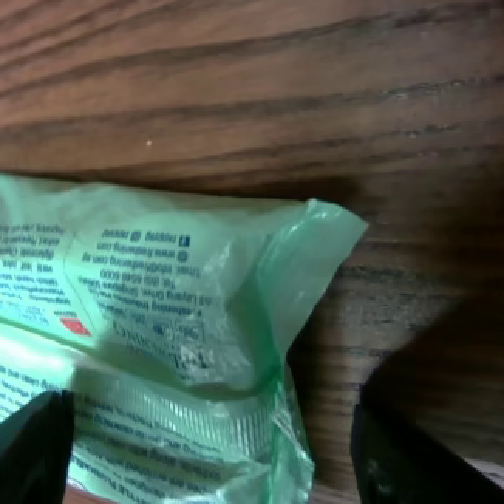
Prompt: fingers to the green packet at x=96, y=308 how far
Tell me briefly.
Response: approx 31 millimeters

